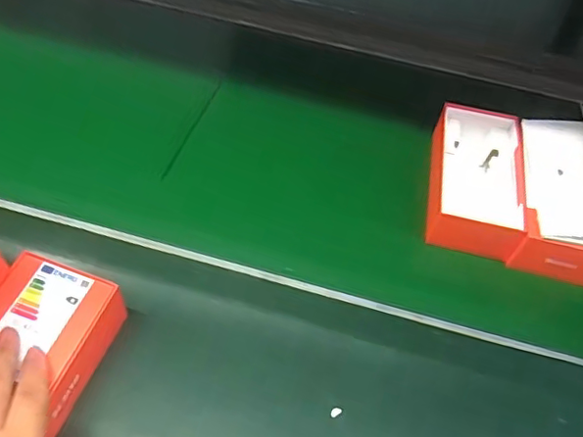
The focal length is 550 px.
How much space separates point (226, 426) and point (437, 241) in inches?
11.22

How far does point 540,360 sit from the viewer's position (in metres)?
0.513

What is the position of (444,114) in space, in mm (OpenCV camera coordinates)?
(182, -124, 657)

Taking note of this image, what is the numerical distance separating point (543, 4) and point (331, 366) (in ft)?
3.649

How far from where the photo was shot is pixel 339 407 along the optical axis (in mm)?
474

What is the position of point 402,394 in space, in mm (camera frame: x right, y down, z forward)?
(97, 154, 481)

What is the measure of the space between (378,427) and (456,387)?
82 millimetres

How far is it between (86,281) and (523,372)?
0.399 metres

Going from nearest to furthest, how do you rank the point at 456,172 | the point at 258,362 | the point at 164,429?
the point at 164,429 < the point at 258,362 < the point at 456,172

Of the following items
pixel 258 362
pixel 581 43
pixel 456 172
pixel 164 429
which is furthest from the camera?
pixel 581 43

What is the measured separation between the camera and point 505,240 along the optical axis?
0.564 m

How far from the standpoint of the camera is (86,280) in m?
0.464

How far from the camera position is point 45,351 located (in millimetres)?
420

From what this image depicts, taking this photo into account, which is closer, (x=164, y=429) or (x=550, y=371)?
(x=164, y=429)

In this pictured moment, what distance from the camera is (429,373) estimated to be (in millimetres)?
493

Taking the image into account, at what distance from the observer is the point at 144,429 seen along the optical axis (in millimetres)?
448

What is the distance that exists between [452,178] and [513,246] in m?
0.093

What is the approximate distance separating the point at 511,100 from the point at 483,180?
33.39 inches

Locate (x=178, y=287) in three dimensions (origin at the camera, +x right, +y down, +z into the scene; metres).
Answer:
(-0.109, 0.067, 0.531)

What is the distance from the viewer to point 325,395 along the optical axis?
481 mm

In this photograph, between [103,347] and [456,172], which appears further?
[456,172]

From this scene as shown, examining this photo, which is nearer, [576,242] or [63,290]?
[63,290]

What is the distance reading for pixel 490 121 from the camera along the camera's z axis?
67.2 cm
